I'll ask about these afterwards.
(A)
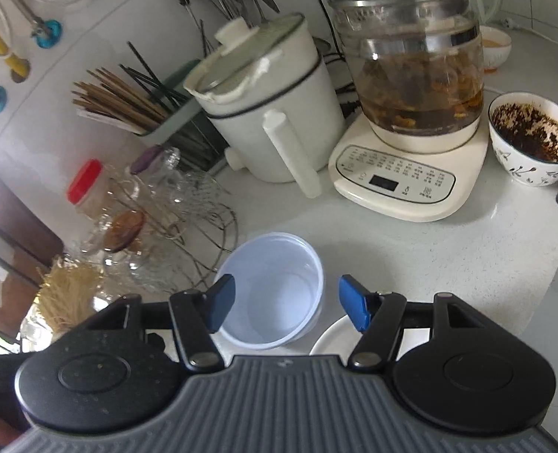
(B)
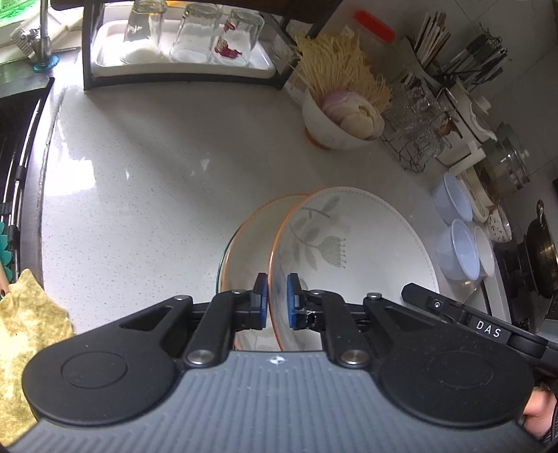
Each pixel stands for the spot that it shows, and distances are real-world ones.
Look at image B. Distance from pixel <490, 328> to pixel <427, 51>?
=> Approximately 0.56 m.
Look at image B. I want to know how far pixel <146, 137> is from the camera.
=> Somewhere near 0.24 m.
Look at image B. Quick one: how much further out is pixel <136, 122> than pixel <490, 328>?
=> Pixel <136, 122> is 0.10 m farther back.
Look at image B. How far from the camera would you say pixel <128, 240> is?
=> 0.19 m, roughly.
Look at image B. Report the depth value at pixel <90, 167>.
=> Roughly 0.20 m.
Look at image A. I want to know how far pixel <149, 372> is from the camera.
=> Somewhere near 0.05 m.
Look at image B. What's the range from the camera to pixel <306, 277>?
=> Roughly 0.20 m.
